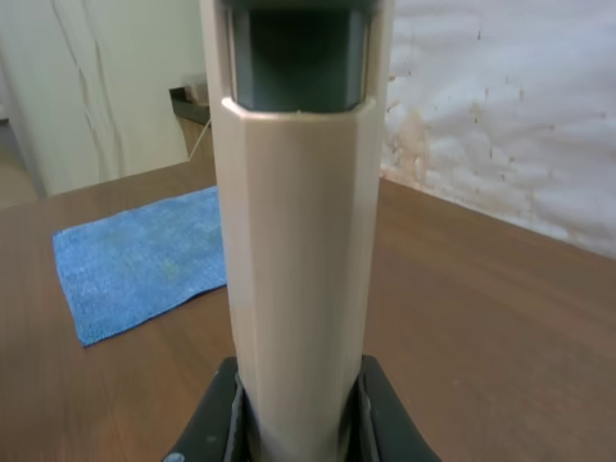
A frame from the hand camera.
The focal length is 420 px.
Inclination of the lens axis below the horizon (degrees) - 27°
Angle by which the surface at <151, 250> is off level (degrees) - 0°
